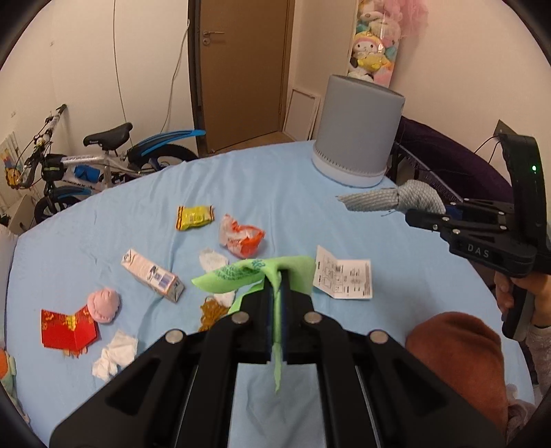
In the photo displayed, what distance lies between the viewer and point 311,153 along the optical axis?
0.698 metres

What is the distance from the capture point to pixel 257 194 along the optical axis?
0.521 m

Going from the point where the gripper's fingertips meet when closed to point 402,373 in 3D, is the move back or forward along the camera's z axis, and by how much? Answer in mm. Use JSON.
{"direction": "back", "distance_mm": 85}

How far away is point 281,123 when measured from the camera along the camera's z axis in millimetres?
1941

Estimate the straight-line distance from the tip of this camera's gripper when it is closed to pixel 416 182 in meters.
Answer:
0.174

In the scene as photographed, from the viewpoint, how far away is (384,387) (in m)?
0.039

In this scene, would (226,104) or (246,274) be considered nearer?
(246,274)

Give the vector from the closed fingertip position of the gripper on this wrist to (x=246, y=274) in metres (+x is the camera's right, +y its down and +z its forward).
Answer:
(-0.017, -0.007, -0.015)

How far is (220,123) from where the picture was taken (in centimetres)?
150.1

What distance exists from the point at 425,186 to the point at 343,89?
37.4 cm

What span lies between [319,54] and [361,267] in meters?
1.654

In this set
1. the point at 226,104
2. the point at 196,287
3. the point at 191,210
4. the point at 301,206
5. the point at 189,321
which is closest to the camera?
the point at 189,321

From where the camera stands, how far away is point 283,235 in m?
0.436

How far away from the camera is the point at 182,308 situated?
1.031ft

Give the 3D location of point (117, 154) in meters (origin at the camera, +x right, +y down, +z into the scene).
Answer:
(-0.738, -0.318, 0.736)

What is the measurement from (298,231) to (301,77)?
1.705m

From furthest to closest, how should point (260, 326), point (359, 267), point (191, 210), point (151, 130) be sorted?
point (151, 130) → point (191, 210) → point (359, 267) → point (260, 326)

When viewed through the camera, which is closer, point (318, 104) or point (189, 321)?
point (189, 321)

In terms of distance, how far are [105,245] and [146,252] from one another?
5.37 inches

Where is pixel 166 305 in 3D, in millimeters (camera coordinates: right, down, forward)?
(-192, 143, 314)

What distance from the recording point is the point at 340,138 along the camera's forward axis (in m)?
0.503

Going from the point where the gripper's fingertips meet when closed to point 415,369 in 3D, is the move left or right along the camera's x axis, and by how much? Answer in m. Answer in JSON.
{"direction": "right", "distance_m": 0.042}

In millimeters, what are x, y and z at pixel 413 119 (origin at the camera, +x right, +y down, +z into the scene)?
(715, -545, 843)

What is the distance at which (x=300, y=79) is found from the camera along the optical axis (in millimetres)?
1551

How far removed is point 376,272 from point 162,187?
0.577 m

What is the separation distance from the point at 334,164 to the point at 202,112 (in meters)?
1.266

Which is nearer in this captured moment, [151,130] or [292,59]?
[151,130]
